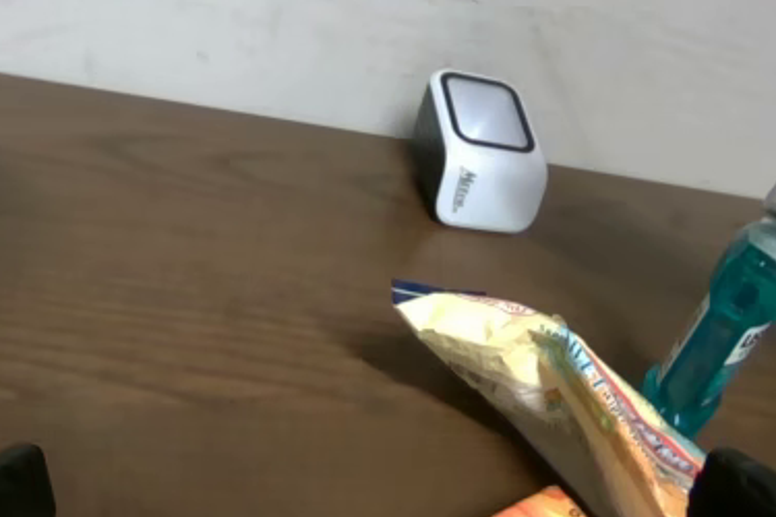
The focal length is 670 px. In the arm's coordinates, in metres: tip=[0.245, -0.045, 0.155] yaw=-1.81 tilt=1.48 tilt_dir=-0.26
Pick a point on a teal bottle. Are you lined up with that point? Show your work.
Teal bottle: at (764, 274)
Spot straight below the gripper: below the picture
Offset right in the picture ≈ 0.212 m
Offset up in the picture ≈ 0.204 m
Picture right, in the arm's axes = (cos(yaw), sin(yaw)) = (cos(-1.81), sin(-1.81)) = (-0.237, -0.972)
Picture up, in the arm's axes = (-sin(yaw), cos(yaw)) = (0.972, -0.237)
Move = offset right × picture right + offset up × picture up = 0.212 × (-0.237, -0.972) + 0.204 × (0.972, -0.237) = (0.148, -0.254) m
Target = tip + move = (0.245, -0.045) + (0.148, -0.254) = (0.393, -0.299) m
Length of the move = √(0.148² + (-0.254)²) = 0.294 m
Lined up (within 0.02 m)? 0.294 ≥ 0.02, so no
